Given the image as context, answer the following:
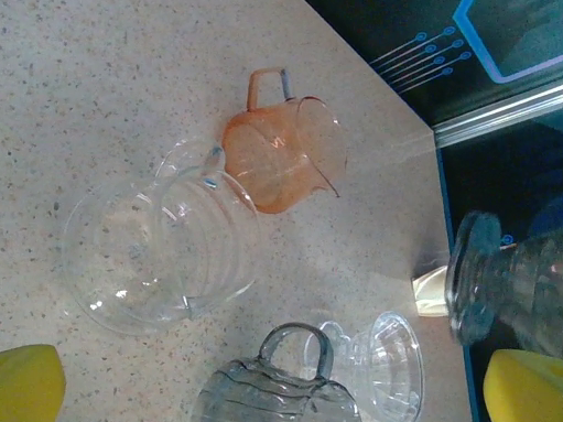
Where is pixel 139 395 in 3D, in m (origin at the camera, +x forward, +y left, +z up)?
(0.283, 0.096, -0.124)

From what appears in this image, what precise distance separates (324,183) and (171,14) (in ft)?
0.70

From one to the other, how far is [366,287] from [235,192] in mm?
238

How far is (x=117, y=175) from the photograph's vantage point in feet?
1.02

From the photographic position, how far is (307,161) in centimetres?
36.2

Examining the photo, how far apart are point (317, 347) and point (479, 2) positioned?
1.838 feet

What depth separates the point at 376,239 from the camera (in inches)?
23.64

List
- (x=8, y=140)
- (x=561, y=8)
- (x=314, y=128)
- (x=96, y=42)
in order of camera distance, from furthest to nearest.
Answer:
1. (x=561, y=8)
2. (x=314, y=128)
3. (x=96, y=42)
4. (x=8, y=140)

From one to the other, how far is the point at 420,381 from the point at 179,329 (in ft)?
0.82

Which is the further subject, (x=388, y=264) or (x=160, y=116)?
(x=388, y=264)

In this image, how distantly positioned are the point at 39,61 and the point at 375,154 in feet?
1.61

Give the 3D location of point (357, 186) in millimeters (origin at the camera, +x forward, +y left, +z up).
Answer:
(595, -104, 33)

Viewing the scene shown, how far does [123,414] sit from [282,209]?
0.23 m

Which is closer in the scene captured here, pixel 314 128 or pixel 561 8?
pixel 314 128

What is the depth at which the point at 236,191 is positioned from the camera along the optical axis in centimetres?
40.2

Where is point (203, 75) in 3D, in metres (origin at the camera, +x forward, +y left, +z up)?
(0.408, 0.075, 0.130)

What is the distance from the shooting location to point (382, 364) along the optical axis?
432mm

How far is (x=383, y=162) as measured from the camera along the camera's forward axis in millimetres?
683

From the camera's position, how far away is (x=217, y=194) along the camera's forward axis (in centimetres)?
38.4

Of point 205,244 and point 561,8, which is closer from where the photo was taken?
point 205,244

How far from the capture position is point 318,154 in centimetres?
37.7

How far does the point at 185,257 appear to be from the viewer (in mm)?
340

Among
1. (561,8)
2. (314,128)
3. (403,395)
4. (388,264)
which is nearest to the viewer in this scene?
(314,128)
